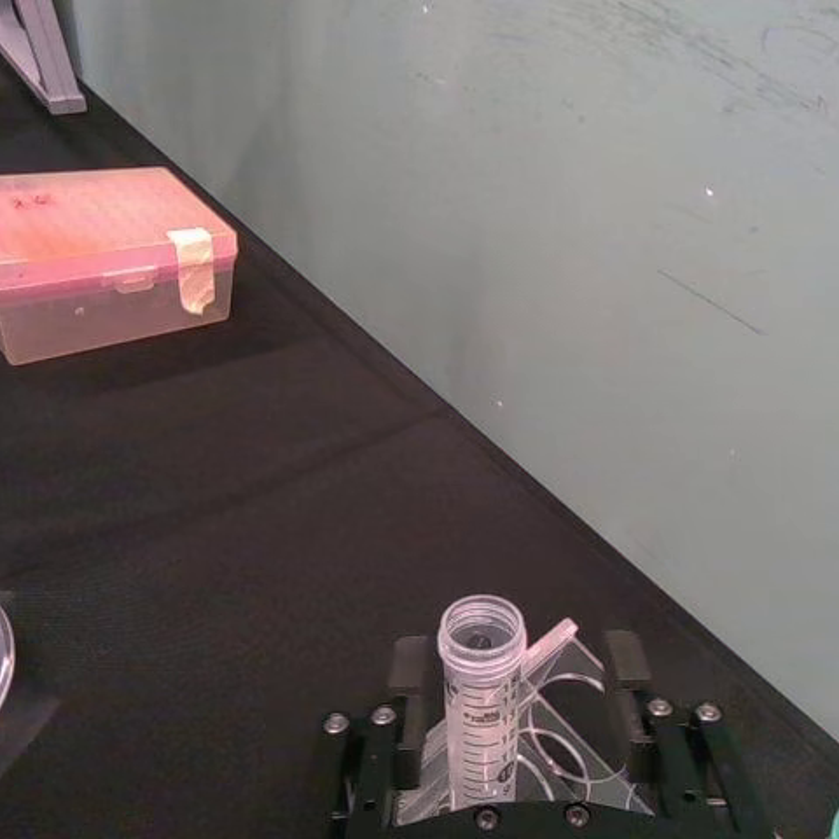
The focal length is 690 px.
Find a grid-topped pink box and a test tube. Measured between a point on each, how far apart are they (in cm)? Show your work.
Grid-topped pink box: pixel (67, 261), depth: about 30.6 cm
Test tube: pixel (483, 642), depth: about 15.1 cm
Gap in the image plane: about 22.3 cm
Depth gap = 30.6 - 15.1 = 15.5 cm
Total distance = sqrt(gap in the image plane^2 + depth gap^2) = sqrt(22.3^2 + 15.5^2) = 27.2 cm
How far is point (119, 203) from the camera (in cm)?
34.8
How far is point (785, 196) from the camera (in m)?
0.56
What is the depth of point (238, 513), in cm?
29.6
